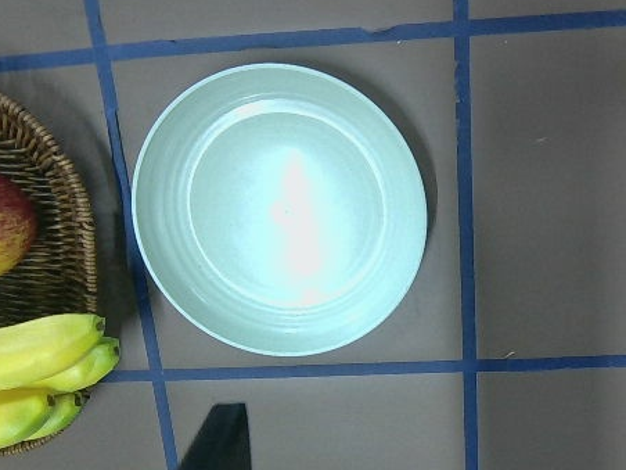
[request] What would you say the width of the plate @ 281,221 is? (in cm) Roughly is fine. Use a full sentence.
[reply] The plate @ 281,221 is approximately 20 centimetres in width.
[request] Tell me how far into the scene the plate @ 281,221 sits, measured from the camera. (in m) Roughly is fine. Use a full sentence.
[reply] Along the camera's viewing axis, the plate @ 281,221 is 0.45 metres out.
